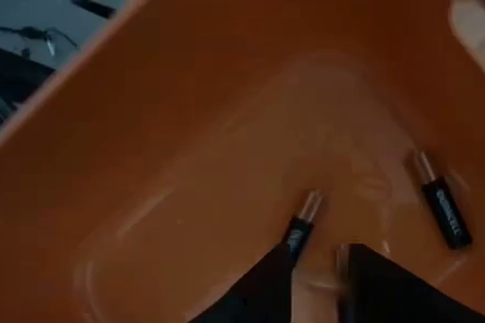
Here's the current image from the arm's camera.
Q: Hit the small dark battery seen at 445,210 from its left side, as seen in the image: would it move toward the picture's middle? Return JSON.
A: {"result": "no"}
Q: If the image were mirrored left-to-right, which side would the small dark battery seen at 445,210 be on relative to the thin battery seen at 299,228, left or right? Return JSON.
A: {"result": "left"}
